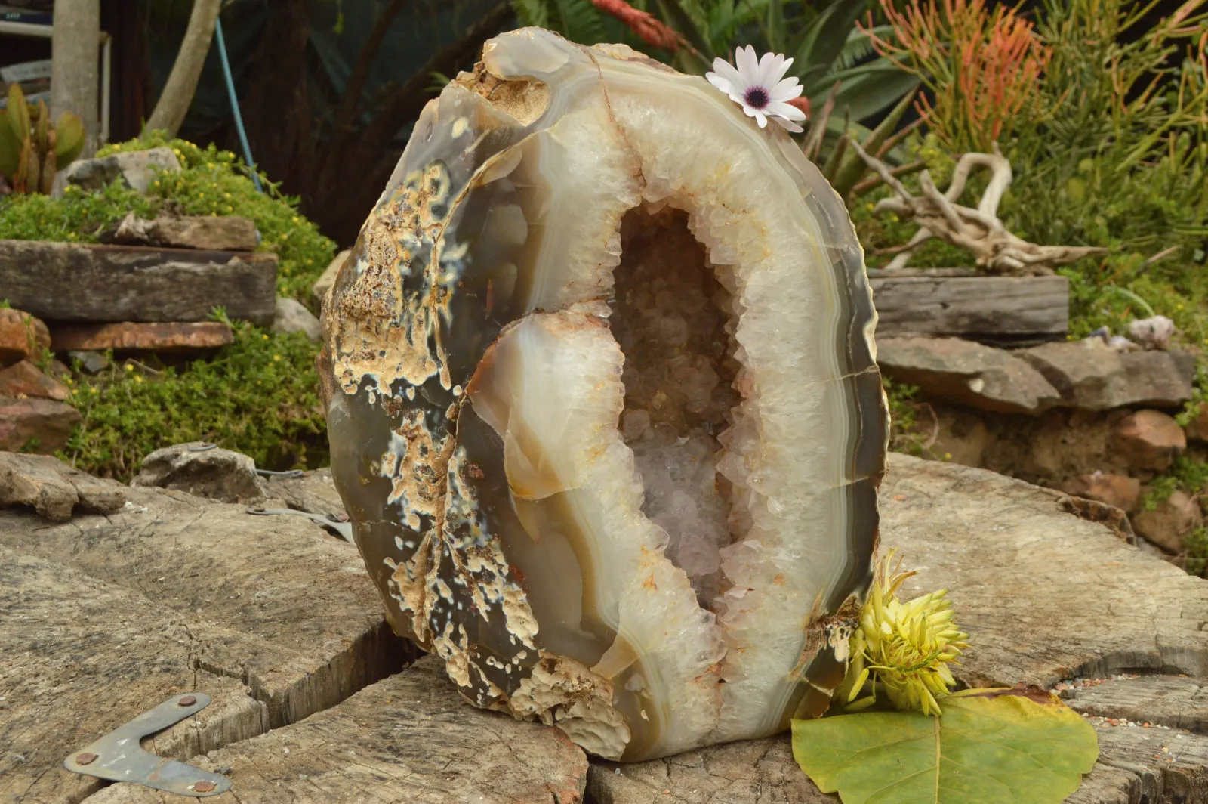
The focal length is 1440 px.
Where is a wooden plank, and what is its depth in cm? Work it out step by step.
Location: (972, 306)
Opposite edges: (873, 301), (1067, 306)
Apparent span = √((1067 - 873)² + (306 - 301)²) = 194 px
Actual span ≈ 19.7 cm
Distance from the camera = focal length × actual span / apparent span = 1440 × 19.7 / 194 = 146.2 cm
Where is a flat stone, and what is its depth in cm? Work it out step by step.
Location: (966, 374)
Opposite edges: (877, 350), (1056, 398)
Apparent span = √((1056 - 877)² + (398 - 350)²) = 185 px
Actual span ≈ 18.3 cm
Distance from the camera = focal length × actual span / apparent span = 1440 × 18.3 / 185 = 142.4 cm
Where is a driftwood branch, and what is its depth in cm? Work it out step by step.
Location: (968, 221)
Opposite edges: (849, 143), (1105, 252)
Apparent span = √((1105 - 849)² + (252 - 143)²) = 278 px
Actual span ≈ 29.5 cm
Distance from the camera = focal length × actual span / apparent span = 1440 × 29.5 / 278 = 152.8 cm
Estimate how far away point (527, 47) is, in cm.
75.1
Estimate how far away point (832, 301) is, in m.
0.748
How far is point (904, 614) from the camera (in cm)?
76.8
